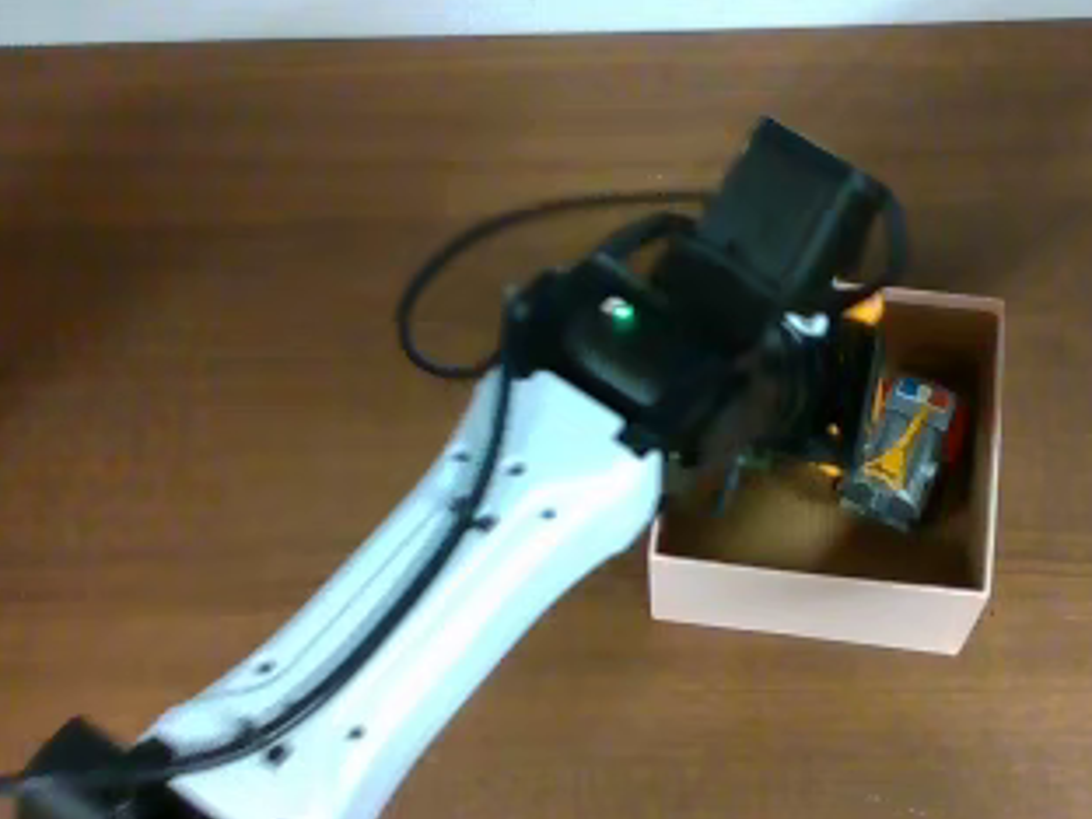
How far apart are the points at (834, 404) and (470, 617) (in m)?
0.266
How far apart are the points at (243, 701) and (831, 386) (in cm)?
32.6
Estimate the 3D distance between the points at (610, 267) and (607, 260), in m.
0.004
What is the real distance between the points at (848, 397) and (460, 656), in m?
0.274
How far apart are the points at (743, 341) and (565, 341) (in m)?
0.061
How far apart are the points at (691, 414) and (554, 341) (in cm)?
5.2
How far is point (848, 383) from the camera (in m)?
0.694
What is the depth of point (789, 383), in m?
0.651
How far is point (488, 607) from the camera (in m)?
0.482
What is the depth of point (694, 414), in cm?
52.3
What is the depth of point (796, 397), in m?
0.668
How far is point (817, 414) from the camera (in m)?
0.699
